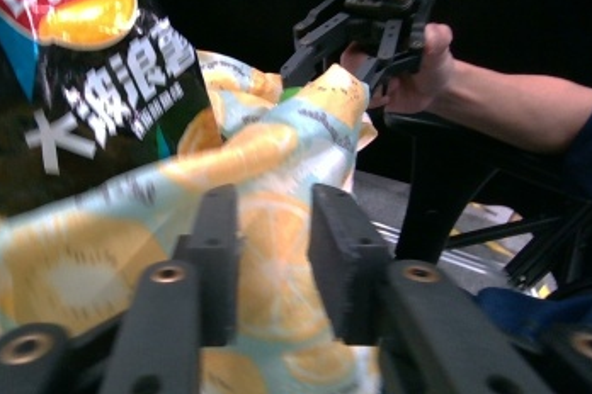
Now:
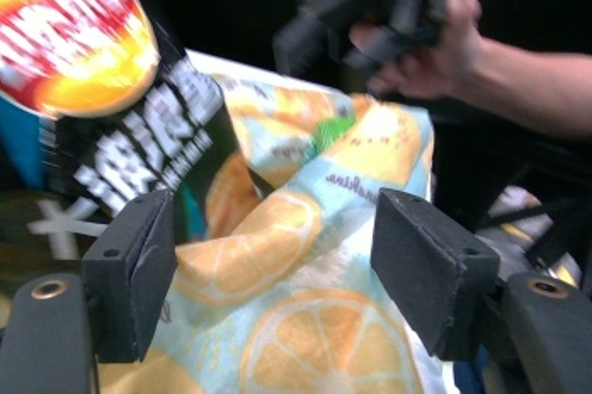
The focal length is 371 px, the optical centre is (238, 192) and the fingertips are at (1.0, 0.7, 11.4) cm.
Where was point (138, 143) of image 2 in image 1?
[119, 81]
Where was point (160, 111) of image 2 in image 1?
[141, 59]
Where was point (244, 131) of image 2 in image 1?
[219, 101]
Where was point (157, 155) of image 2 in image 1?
[134, 94]
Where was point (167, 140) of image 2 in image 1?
[144, 84]
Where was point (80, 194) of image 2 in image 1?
[67, 111]
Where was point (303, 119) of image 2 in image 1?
[274, 95]
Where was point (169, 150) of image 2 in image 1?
[145, 93]
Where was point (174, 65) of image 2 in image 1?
[155, 23]
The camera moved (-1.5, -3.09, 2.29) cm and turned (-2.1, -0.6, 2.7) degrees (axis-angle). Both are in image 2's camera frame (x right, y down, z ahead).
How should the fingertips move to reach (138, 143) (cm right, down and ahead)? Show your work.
Same point in image 1: (119, 81)
Lens distortion: small
With the camera's turn undone = (119, 81) rotated by (2.1, 0.6, -2.7) degrees = (116, 72)
Disparity in y = 72 - 143 = -71 px
Pixels from centre = 72 - 192 = -120 px
Depth = (focal length * move down - pixels from centre * move ahead) / disparity = (371 * (-3.09) - (-120) * 2.29) / (-71) = (-1146.39 - (-274.8)) / (-71) = -871.59 / (-71) = 12.3 cm
Right of the camera = (x - centre x) * depth / focal length = (138 - 238) * 12.3 / 371 = -3.3 cm
Down from the camera = (y - centre y) * depth / focal length = (143 - 192) * 12.3 / 371 = -1.6 cm
From the fingertips = (right, down, depth) - fingertips = (-3.3, -1.6, 12.3) - (1.0, 0.7, 11.4) = (-4.3, -2.3, 0.9) cm
Is that point where the fingertips would close? no
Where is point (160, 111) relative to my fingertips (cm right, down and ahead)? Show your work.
Same point in image 1: (141, 59)
Lens distortion: small
With the camera's turn undone = (141, 59) rotated by (2.1, 0.6, -2.7) degrees = (137, 49)
Disparity in y = 49 - 111 = -62 px
Pixels from centre = 49 - 192 = -143 px
Depth = (focal length * move down - pixels from centre * move ahead) / disparity = (371 * (-3.09) - (-143) * 2.29) / (-62) = (-1146.39 - (-327.47)) / (-62) = -818.92 / (-62) = 13.2 cm
Right of the camera = (x - centre x) * depth / focal length = (160 - 238) * 13.2 / 371 = -2.8 cm
Down from the camera = (y - centre y) * depth / focal length = (111 - 192) * 13.2 / 371 = -2.9 cm
From the fingertips = (right, down, depth) - fingertips = (-2.8, -2.9, 13.2) - (1.0, 0.7, 11.4) = (-3.8, -3.6, 1.8) cm
Is that point where the fingertips would close? no
